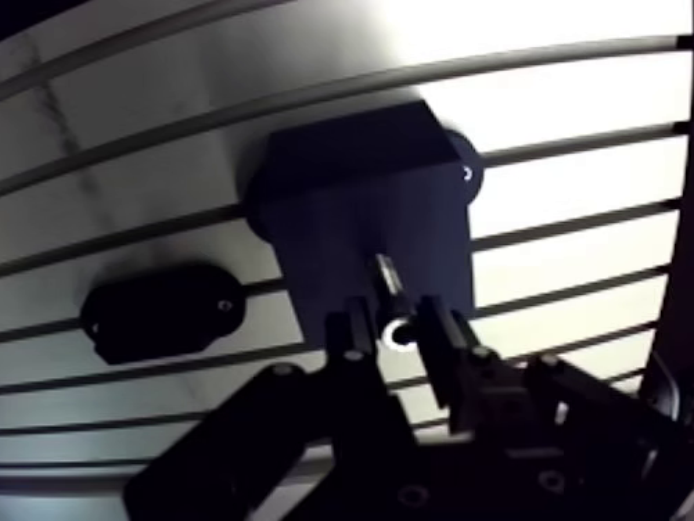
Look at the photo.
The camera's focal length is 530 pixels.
What distance separates the bolt located at column 385, row 284 from the camera? A rough figure will do.
Answer:
19 centimeters
Work out how far the spot at column 402, row 125 is from the camera's viewpoint. A rough figure will do.
Answer:
22 centimeters
Which has the lower depth value, the spot at column 607, row 25 or the spot at column 262, row 333?
Answer:
the spot at column 607, row 25
Looking at this photo, what's the depth of the spot at column 633, row 111? A rough figure will do.
Answer:
25 centimeters
